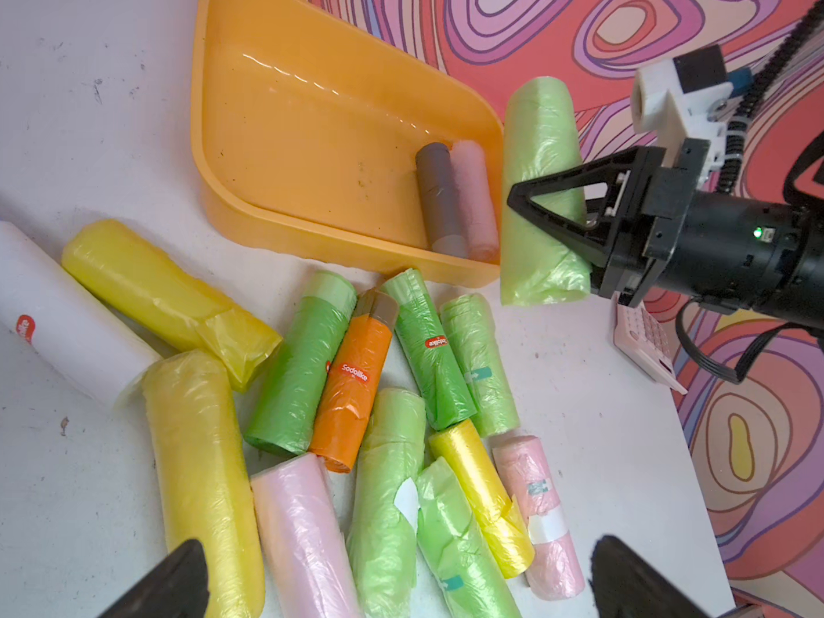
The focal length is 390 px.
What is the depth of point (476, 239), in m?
0.45
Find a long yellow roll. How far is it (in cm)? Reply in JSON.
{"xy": [190, 402], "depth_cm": 24.4}
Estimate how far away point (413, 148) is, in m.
0.50
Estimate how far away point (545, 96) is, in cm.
27.3
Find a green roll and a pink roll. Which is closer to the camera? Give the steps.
Green roll: at (390, 455), depth ≈ 30.3 cm
Pink roll: at (297, 523), depth ≈ 25.5 cm
Comparison: 25.5 < 30.3
Closer to the camera: pink roll
